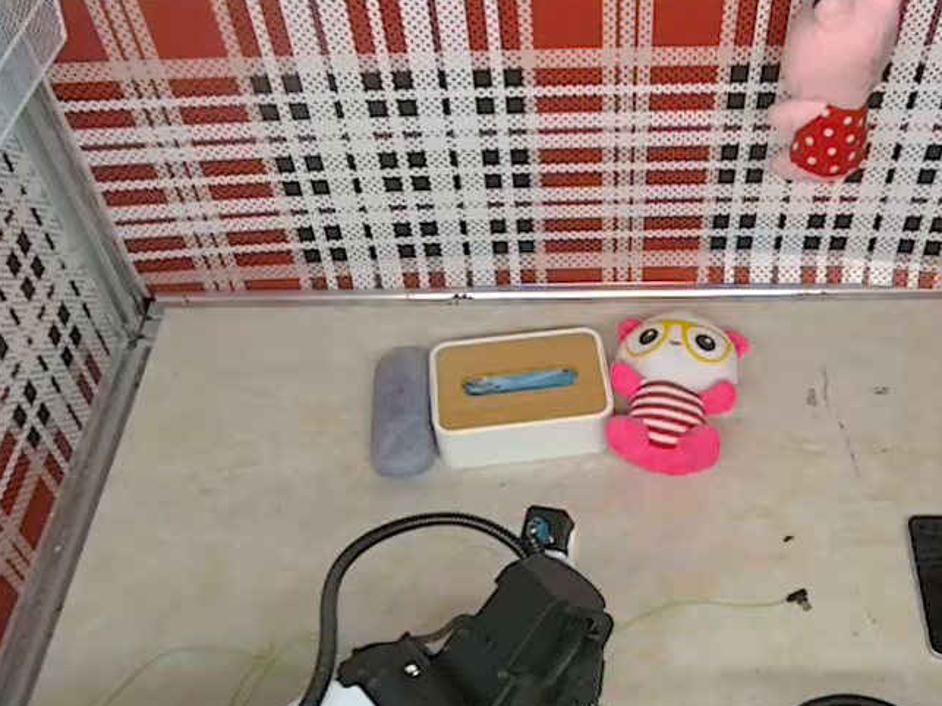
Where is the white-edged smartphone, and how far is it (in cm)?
(938, 542), 99.4 cm
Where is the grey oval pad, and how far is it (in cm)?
(405, 443), 107.0 cm
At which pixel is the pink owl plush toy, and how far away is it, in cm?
(677, 372), 108.1 cm
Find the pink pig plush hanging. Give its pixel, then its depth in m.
(838, 40), 0.927 m
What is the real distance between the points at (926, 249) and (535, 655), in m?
0.82
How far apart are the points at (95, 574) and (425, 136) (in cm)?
54.3
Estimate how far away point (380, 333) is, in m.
1.23
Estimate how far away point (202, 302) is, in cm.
127.8
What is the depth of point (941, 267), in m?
1.27
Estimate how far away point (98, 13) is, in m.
1.00
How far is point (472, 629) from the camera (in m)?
0.64
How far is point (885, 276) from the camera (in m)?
1.28
